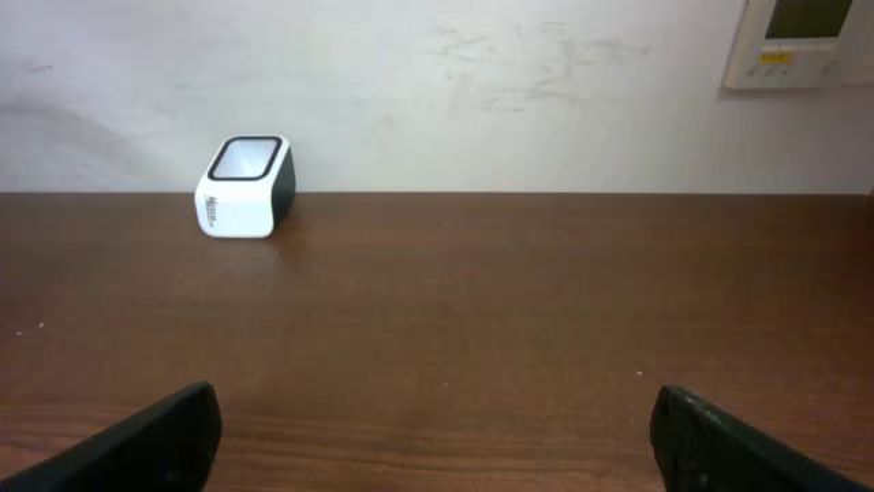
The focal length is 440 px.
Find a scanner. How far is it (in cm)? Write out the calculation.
Location: (247, 185)
Edges: (197, 187), (295, 187)
Span in the image = 295 − 197 = 98 px
True span ≈ 11.9 cm
Depth = focal length × true span ÷ span in the image = 440 × 11.9 ÷ 98 = 53.4 cm
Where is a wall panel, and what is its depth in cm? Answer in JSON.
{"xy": [806, 40], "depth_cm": 50.3}
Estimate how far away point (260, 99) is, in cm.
58.1
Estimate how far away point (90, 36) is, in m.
0.551
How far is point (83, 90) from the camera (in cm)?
58.5
